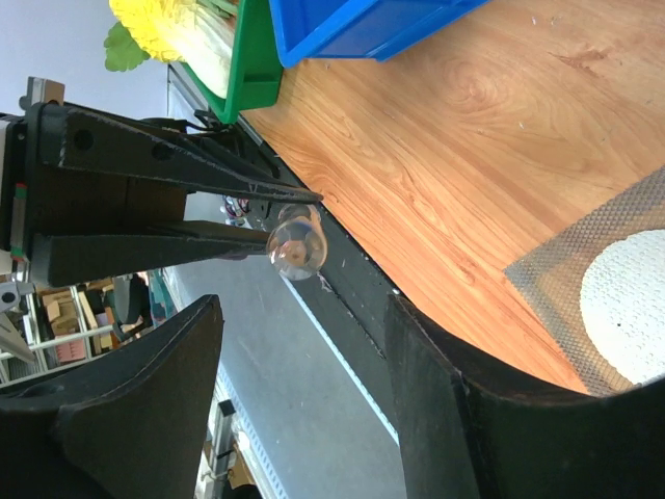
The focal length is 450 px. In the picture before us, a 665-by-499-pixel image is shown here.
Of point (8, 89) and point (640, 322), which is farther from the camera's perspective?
point (8, 89)

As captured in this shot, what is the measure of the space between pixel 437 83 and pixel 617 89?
0.112 meters

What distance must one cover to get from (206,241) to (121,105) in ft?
2.204

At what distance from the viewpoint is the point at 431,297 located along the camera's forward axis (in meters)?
0.347

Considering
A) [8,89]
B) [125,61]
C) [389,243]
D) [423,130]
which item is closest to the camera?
[423,130]

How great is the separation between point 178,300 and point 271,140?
64.6cm

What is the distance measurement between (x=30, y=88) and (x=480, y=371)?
0.179 meters

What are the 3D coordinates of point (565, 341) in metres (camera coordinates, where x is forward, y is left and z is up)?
(0.265, -0.134, -0.053)

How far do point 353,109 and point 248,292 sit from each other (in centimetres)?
35.4

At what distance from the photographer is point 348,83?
377 millimetres

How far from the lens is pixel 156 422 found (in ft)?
0.260

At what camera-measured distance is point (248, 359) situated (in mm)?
702

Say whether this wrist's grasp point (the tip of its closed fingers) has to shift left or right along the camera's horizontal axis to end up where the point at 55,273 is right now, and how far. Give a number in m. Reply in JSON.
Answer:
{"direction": "left", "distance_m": 0.089}

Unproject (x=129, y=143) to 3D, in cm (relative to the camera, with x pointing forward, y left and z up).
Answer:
(17.1, 8.1, 4.2)

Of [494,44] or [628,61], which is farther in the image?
[494,44]

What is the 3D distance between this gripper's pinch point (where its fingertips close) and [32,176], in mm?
104

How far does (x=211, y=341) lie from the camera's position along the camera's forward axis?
0.122 meters

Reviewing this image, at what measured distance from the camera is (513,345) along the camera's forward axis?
0.294 m

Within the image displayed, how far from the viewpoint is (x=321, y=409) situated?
528 mm

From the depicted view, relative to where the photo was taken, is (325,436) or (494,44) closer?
(494,44)

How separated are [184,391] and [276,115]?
43.0 cm

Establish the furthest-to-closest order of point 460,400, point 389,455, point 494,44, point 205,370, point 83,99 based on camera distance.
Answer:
1. point 83,99
2. point 389,455
3. point 494,44
4. point 205,370
5. point 460,400

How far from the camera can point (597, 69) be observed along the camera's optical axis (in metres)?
0.223

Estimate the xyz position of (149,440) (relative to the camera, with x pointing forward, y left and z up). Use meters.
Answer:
(0.075, 0.032, -0.033)

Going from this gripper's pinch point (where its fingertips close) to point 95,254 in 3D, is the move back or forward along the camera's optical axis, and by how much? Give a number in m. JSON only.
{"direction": "forward", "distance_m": 0.024}

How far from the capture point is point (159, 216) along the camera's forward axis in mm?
222

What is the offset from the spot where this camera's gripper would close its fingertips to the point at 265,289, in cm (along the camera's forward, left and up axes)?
(44.9, 7.5, -3.7)
